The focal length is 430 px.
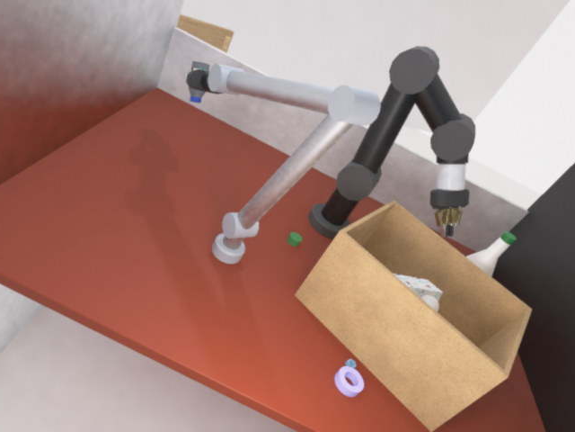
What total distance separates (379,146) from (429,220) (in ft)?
1.97

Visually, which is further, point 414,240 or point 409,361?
point 414,240

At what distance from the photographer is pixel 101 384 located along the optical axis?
4.540 feet

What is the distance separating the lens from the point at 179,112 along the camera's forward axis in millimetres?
1466

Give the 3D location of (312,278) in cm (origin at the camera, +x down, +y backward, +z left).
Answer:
(14.4, -98.8, -5.6)

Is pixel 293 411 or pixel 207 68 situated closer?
pixel 293 411

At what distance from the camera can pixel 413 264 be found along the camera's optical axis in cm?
115.3

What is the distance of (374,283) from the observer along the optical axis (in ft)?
2.95

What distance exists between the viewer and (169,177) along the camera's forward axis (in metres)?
1.16

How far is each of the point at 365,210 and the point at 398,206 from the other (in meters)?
0.39

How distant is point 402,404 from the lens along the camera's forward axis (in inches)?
36.54

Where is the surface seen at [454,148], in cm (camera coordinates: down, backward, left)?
(-17.2, -111.6, -42.1)

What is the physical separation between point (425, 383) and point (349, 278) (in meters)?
0.26

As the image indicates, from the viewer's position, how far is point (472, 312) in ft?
3.60

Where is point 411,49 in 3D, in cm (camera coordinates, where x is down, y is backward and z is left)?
(-38.3, -100.7, -28.6)

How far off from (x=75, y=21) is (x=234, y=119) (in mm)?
738

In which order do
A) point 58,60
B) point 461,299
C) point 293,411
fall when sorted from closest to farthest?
1. point 293,411
2. point 58,60
3. point 461,299

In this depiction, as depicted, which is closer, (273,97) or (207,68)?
(273,97)

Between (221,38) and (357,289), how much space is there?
1.63 m

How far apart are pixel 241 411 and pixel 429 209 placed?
101.1 cm

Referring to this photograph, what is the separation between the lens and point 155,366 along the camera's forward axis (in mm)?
1521

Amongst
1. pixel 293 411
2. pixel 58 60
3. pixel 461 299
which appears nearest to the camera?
pixel 293 411

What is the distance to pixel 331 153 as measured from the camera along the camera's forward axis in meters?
1.56
